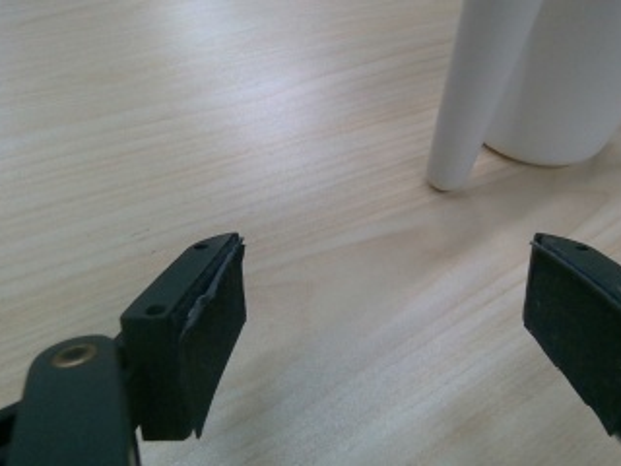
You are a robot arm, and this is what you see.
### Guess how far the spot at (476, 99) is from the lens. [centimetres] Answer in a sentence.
The depth is 13.5 centimetres.

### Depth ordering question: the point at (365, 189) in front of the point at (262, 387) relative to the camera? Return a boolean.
False

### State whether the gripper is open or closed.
The gripper is open.

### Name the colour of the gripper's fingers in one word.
Black

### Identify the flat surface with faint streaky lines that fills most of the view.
A wood-grain tabletop

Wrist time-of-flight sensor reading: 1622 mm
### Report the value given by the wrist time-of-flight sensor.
The wrist time-of-flight sensor reads 1622 mm.

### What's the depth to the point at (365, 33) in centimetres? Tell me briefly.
Around 25.3 centimetres.

